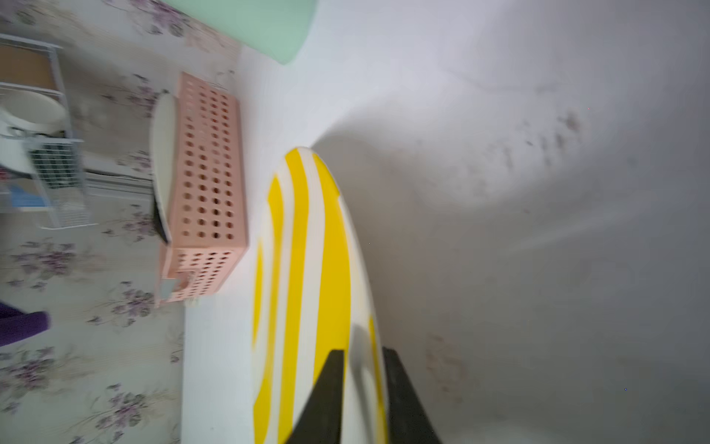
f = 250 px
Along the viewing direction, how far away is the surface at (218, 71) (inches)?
The depth is 20.5 in.
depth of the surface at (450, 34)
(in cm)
I'd say 12.0 cm.
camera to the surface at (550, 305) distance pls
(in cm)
It's about 8.5 cm away.
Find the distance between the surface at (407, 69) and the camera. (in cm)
It's about 13.9 cm away.
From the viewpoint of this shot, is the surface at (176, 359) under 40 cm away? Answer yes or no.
No
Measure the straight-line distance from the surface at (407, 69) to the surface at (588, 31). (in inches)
approx 3.0 in
